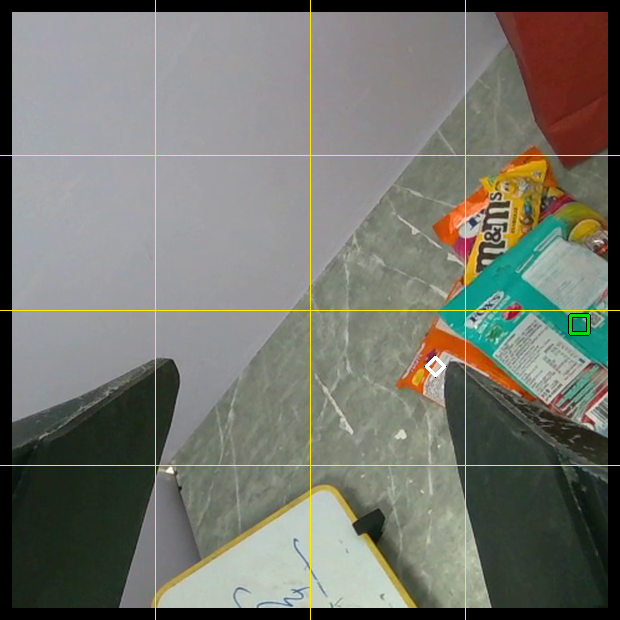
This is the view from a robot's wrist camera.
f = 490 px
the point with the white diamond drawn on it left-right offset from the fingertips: right 4.0 inches
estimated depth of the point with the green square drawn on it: 15.4 inches
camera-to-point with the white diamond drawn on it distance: 18.6 inches
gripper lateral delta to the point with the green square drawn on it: right 7.8 inches
